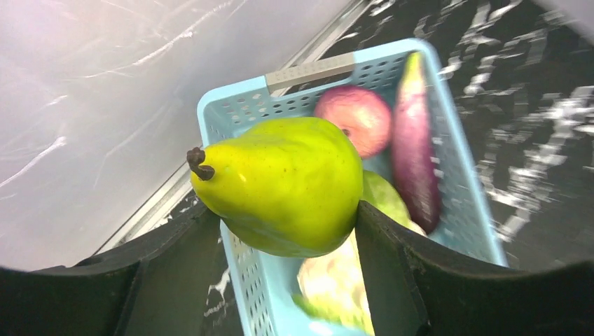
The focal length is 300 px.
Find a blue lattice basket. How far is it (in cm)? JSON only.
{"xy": [231, 98], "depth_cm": 26.9}
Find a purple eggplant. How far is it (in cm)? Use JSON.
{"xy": [413, 154], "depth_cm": 27.2}
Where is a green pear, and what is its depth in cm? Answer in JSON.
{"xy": [287, 175], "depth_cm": 10.7}
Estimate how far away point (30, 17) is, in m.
0.14
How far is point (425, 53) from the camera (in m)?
0.26
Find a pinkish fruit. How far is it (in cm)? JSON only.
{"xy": [354, 115], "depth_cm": 27.6}
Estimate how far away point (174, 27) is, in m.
0.21
